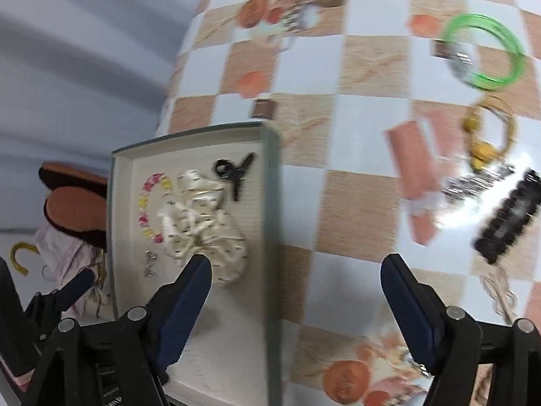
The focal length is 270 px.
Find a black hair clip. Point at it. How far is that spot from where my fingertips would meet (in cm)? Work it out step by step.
Where the fingertips would meet: pixel (297, 263), depth ≈ 12.9 cm
Black hair clip: pixel (225, 169), depth ≈ 22.9 cm
Ahead = object depth - fingertip depth = 22.9 - 12.9 = 10.0 cm
Right of the fingertips ≈ -6.1 cm
Down from the fingertips ≈ -5.3 cm
Distance = √(ahead² + right² + down²) = √(10.0² + (-6.1)² + (-5.3)²) = 12.9 cm
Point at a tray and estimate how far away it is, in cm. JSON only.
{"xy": [225, 377], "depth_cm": 22.6}
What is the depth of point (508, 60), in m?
0.166
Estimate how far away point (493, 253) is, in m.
0.160
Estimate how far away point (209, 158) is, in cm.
25.5
